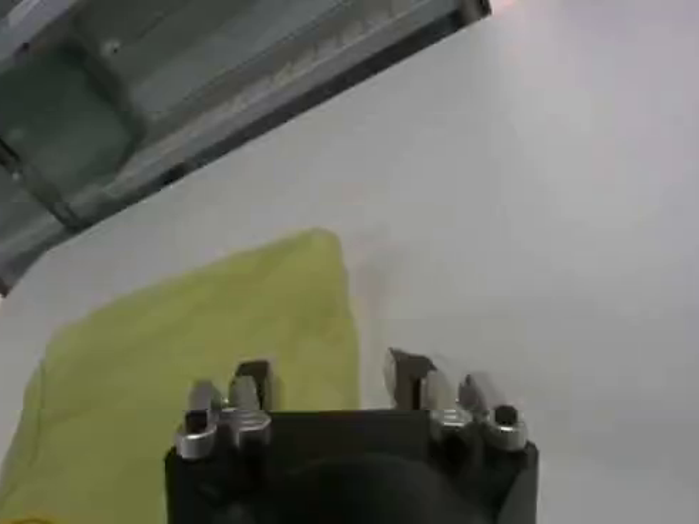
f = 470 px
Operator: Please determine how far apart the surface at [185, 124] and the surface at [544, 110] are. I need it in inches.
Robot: Around 35.6 inches.
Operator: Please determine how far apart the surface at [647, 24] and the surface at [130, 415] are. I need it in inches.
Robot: Around 16.4 inches.
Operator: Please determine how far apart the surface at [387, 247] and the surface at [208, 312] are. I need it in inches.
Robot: Around 5.3 inches.
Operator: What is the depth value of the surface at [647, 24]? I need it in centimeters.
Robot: Looks like 32.2 centimeters.
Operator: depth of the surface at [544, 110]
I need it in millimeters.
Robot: Around 305 millimeters.
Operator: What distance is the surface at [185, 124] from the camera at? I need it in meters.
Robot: That's 1.036 meters.
